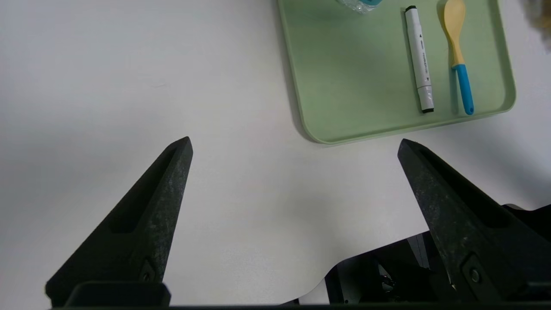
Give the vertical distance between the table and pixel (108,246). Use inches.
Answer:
It's 8.9 inches up.
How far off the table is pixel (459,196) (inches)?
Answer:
Its height is 9.4 inches.
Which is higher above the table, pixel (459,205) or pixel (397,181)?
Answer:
It's pixel (459,205).
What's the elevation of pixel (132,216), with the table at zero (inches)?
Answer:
It's 8.5 inches up.
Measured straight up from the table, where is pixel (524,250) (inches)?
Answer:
Its height is 10.1 inches.
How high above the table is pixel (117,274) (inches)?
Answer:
Its height is 9.2 inches.
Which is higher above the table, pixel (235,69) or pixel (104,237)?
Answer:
It's pixel (104,237).
